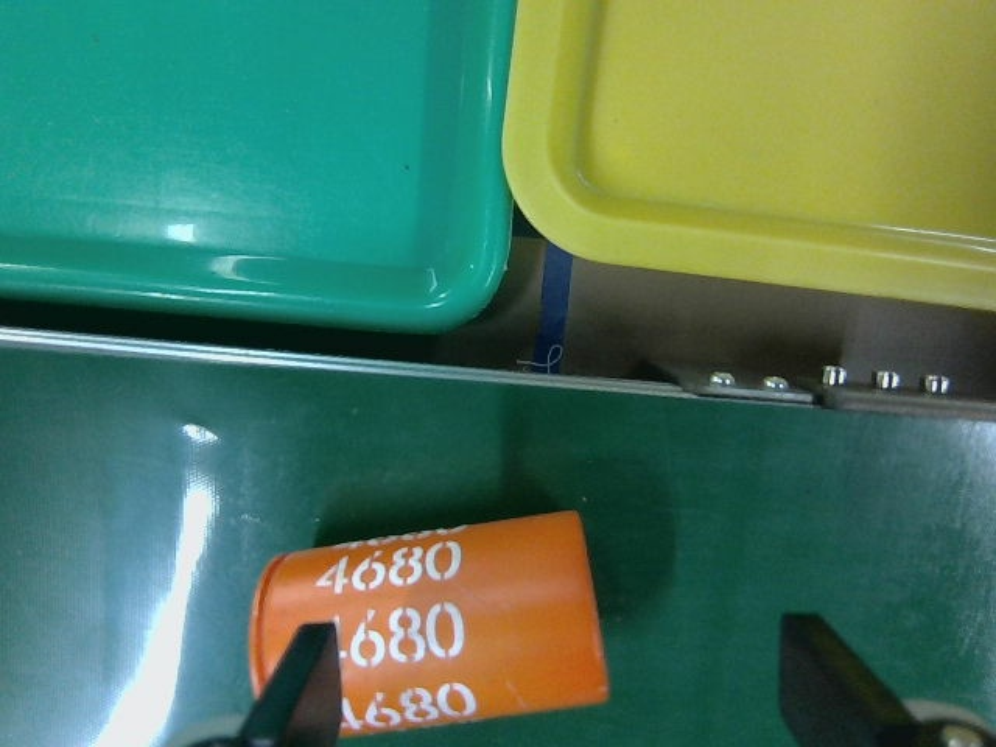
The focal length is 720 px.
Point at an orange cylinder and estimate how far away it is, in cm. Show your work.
Pixel: (469, 623)
Opposite edges: (251, 654), (595, 605)
Size in the image = sqrt((595 - 251)^2 + (654 - 605)^2) = 347 px
Real size ≈ 8.4 cm
Distance from the camera = focal length * real size / size in the image = 720 * 8.4 / 347 = 17.4 cm
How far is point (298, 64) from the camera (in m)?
0.25
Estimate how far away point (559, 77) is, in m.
0.22
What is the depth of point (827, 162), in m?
0.25
